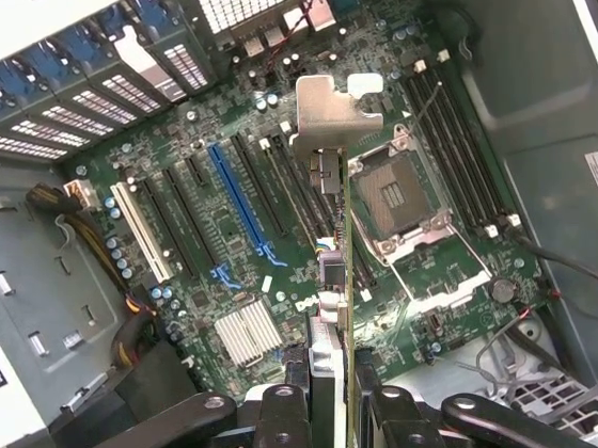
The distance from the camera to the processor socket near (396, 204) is 13.7 inches.
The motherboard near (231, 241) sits 13.7 inches from the camera.
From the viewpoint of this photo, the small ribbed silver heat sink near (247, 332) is 13.6 inches away.
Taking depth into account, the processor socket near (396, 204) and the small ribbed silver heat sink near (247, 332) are 6.4 inches apart.
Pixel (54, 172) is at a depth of 13.2 inches.
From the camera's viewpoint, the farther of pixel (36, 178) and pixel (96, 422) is pixel (36, 178).
